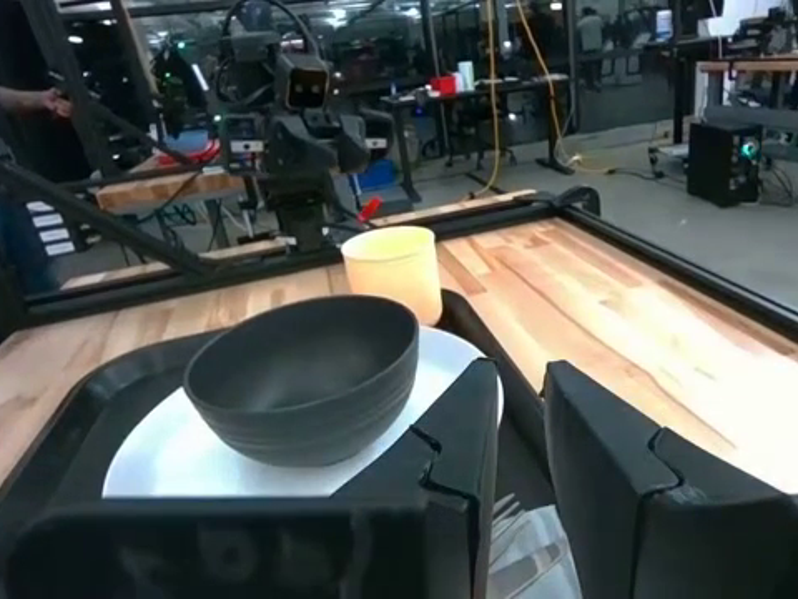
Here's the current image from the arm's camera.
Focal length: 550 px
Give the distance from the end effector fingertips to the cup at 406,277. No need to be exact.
38 centimeters.
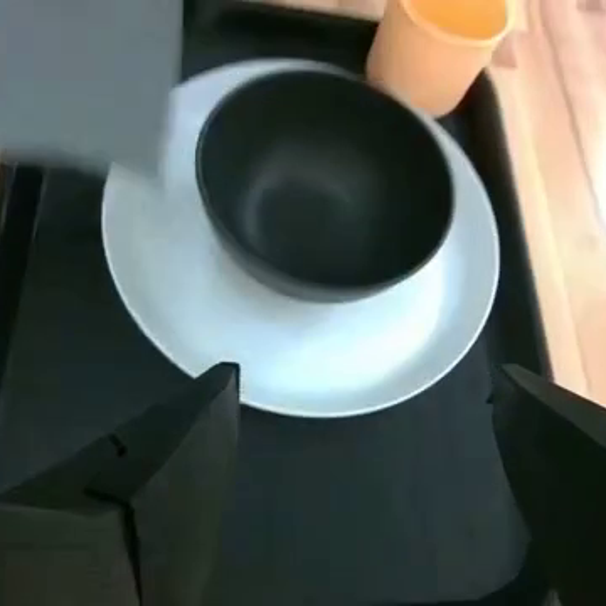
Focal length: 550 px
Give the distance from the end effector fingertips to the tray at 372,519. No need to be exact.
24 centimeters.
